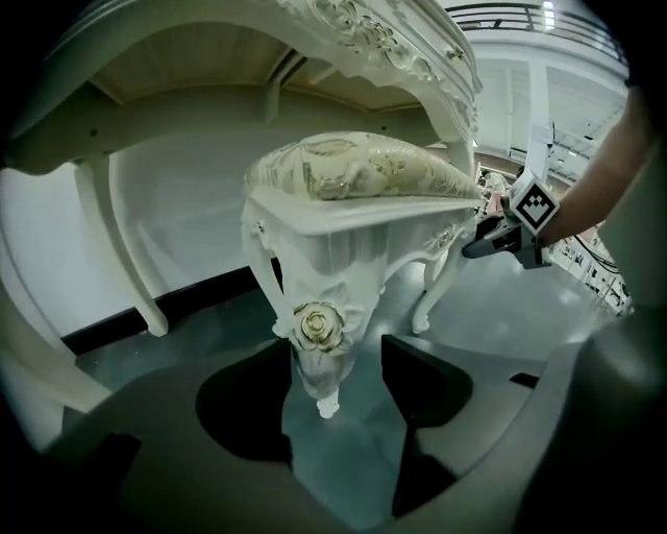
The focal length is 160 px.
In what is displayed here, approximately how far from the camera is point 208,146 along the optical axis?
264mm
